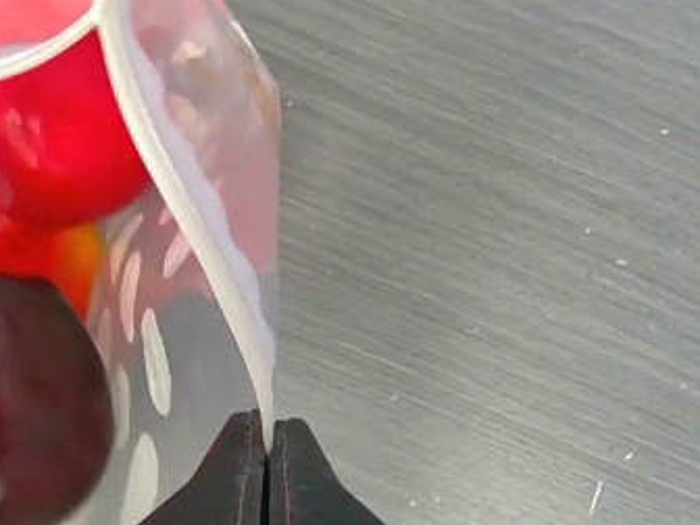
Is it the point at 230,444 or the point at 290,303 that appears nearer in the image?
the point at 230,444

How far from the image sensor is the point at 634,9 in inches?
15.96

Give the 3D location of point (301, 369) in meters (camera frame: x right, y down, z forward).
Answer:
(-0.024, 0.051, 0.387)

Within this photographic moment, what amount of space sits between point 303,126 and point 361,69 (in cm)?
3.8

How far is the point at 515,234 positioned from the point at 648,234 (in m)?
0.062

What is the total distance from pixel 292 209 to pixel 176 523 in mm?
309

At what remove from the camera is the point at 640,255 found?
15.63 inches

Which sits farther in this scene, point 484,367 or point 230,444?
point 484,367

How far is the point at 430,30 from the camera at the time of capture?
401 mm

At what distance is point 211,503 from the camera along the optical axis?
9.6 cm

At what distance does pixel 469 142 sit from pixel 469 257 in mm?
54

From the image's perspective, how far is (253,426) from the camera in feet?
0.433

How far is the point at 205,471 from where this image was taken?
10.7cm

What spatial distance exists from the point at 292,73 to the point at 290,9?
3.1cm

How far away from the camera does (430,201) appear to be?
395mm

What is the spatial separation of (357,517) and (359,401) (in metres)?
0.296

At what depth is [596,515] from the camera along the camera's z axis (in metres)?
0.387

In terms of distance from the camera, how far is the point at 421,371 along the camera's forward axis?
0.389 metres

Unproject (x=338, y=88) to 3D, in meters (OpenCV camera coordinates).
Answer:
(-0.006, -0.082, 0.397)

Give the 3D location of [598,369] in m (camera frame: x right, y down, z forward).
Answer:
(0.116, 0.051, 0.392)
